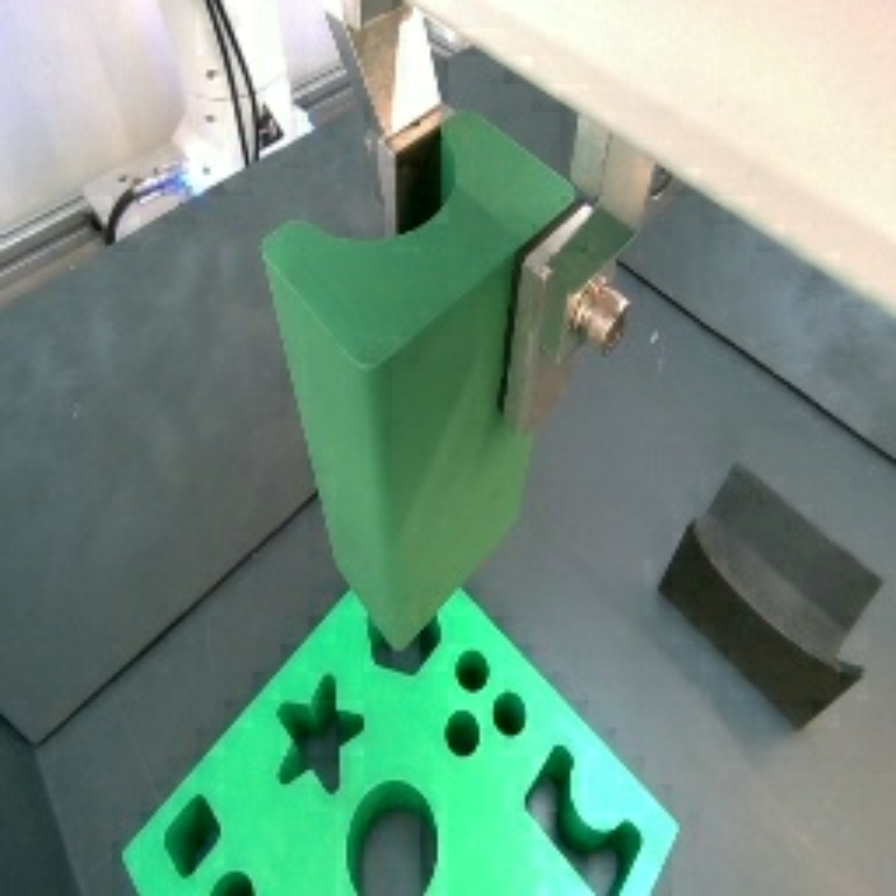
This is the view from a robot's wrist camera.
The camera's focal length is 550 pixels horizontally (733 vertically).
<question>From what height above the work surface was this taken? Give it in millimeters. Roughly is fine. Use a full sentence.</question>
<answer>The lens's height over the work surface is 399 mm.</answer>
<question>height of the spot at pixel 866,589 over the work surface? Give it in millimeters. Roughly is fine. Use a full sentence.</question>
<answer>Relative to the work surface, the height of the spot at pixel 866,589 is 29 mm.</answer>
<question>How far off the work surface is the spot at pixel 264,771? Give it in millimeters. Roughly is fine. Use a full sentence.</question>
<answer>The spot at pixel 264,771 is 51 mm above the work surface.</answer>
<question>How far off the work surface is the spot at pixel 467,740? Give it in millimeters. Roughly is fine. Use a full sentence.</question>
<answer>Relative to the work surface, the height of the spot at pixel 467,740 is 21 mm.</answer>
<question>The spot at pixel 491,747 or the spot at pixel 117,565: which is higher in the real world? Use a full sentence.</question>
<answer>Of the spot at pixel 491,747 and the spot at pixel 117,565, the spot at pixel 491,747 is higher.</answer>
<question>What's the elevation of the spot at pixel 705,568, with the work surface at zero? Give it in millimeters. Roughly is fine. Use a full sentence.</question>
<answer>Relative to the work surface, the height of the spot at pixel 705,568 is 51 mm.</answer>
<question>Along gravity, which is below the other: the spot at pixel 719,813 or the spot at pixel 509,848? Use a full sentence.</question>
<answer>Of the spot at pixel 719,813 and the spot at pixel 509,848, the spot at pixel 719,813 is lower.</answer>
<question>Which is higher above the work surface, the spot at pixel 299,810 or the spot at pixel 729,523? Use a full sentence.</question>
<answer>Of the spot at pixel 299,810 and the spot at pixel 729,523, the spot at pixel 299,810 is higher.</answer>
